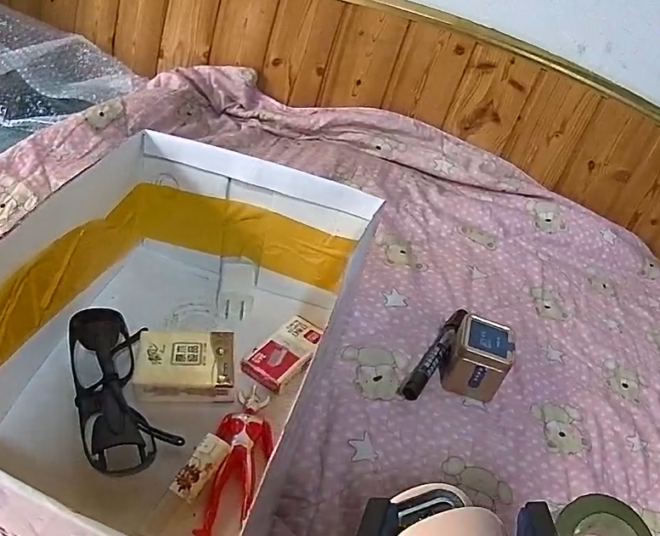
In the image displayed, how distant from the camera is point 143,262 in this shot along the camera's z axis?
1.534 feet

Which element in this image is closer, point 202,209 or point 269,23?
point 202,209

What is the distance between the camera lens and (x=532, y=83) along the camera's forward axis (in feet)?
2.100

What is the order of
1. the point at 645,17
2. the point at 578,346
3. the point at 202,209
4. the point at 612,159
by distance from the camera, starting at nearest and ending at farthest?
the point at 202,209 < the point at 578,346 < the point at 645,17 < the point at 612,159

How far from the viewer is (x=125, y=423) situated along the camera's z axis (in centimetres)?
31.1

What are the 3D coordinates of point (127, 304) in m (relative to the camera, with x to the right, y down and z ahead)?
(-0.176, 0.024, 0.428)

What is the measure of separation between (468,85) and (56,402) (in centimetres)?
60.5

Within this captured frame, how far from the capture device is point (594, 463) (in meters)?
0.382

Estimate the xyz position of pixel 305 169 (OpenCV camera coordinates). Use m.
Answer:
(-0.033, -0.121, 0.634)

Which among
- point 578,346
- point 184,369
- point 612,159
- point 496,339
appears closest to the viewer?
point 184,369

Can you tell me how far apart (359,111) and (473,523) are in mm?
675

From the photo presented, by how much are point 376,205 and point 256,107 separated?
407mm

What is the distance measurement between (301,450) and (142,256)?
0.244 meters

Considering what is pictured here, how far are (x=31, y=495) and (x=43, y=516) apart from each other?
0.046 ft

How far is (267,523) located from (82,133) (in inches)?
20.55

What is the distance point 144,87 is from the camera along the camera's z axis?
0.692 meters

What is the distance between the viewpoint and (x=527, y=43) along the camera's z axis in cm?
61.9

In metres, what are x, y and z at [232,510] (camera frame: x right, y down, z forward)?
(-0.067, 0.147, 0.300)

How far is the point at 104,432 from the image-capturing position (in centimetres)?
30.3

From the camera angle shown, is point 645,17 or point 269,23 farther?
point 269,23

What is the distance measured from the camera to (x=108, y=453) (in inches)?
11.74

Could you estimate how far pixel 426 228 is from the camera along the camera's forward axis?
2.034 ft
